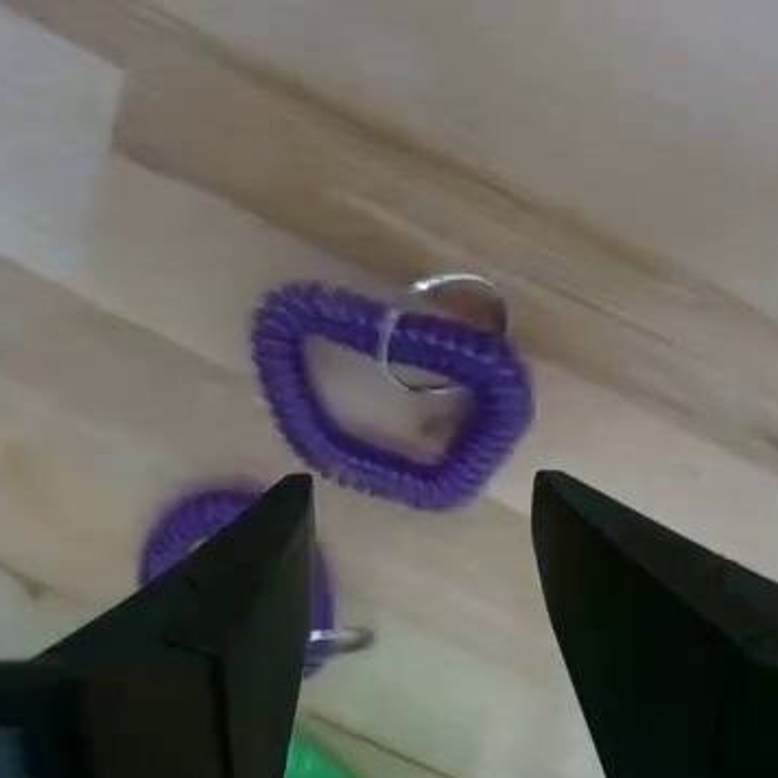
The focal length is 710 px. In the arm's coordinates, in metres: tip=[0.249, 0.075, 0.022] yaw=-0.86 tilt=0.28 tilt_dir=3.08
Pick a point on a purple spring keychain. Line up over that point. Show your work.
Purple spring keychain: at (440, 346)
Where the gripper would land: (458, 410)
Error right in the image ≈ -0.003 m
Error up in the image ≈ 0.015 m
Image right, in the arm's axes = (cos(yaw), sin(yaw)) = (cos(-0.86), sin(-0.86)) = (0.652, -0.758)
Image up, in the arm's axes = (-sin(yaw), cos(yaw)) = (0.758, 0.652)
Move = error right * image right + error up * image up = -0.003 * (0.652, -0.758) + 0.015 * (0.758, 0.652) = (0.009, 0.012) m
New position = tip + move = (0.249, 0.075) + (0.009, 0.012) = (0.258, 0.087) m
Distance to move = sqrt(0.009^2 + 0.012^2) = 0.015 m
Lined up already (within 0.02 m)? 0.015 < 0.02, so yes
